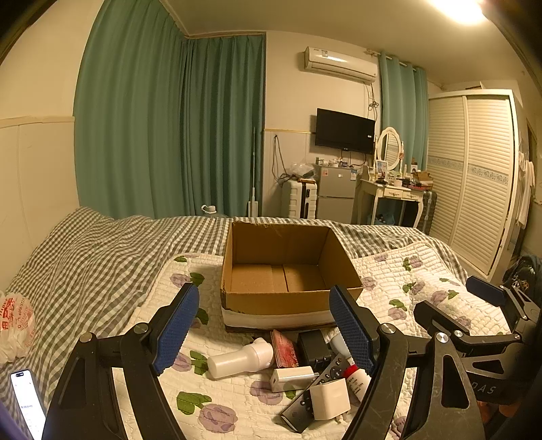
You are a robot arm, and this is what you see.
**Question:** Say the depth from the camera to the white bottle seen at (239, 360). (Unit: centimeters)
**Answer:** It's about 23.8 centimeters away.

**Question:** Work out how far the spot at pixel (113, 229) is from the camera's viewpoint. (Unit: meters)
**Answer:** 0.600 meters or so.

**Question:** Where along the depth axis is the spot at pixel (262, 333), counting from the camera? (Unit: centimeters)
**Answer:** The spot at pixel (262, 333) sits about 32.2 centimeters away.

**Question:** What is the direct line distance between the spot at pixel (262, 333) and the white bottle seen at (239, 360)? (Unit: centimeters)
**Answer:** That's roughly 8.9 centimeters.

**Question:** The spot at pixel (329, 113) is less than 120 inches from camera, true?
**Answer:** yep

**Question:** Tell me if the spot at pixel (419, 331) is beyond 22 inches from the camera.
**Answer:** nope

